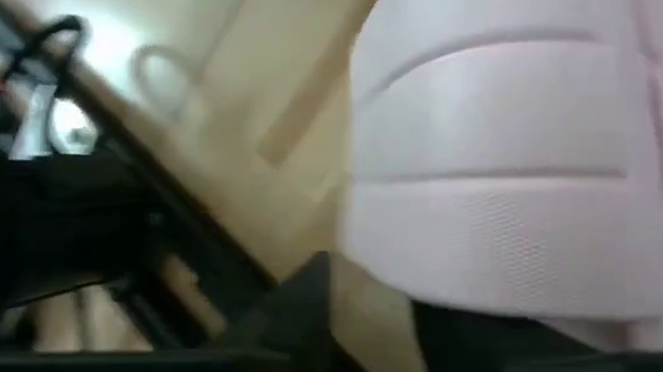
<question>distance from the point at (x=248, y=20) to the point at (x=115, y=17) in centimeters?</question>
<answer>~9.5 centimetres</answer>
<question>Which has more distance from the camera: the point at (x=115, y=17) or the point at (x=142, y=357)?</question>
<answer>the point at (x=115, y=17)</answer>
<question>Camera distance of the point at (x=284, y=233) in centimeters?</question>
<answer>~20.3 centimetres</answer>
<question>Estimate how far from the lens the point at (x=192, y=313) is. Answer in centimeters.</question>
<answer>~21.9 centimetres</answer>
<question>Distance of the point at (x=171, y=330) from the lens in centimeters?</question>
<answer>~21.9 centimetres</answer>
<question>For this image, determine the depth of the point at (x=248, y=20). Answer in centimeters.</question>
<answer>~20.3 centimetres</answer>
